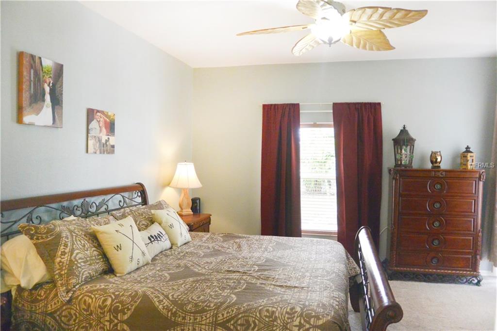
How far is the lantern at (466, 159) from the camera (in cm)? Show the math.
Edge pixels: (467, 145), (467, 169)
Actual size ~ 30.4 cm
Apparent size = 169 - 145 = 24 px
Focal length ~ 370 px
Distance from the camera = focal length * actual size / apparent size = 370 * 30.4 / 24 = 468.7 cm
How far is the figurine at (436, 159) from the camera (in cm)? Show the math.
Edge pixels: (435, 151), (435, 169)
Actual size ~ 23.0 cm
Apparent size = 169 - 151 = 18 px
Distance from the camera = focal length * actual size / apparent size = 370 * 23.0 / 18 = 472.8 cm
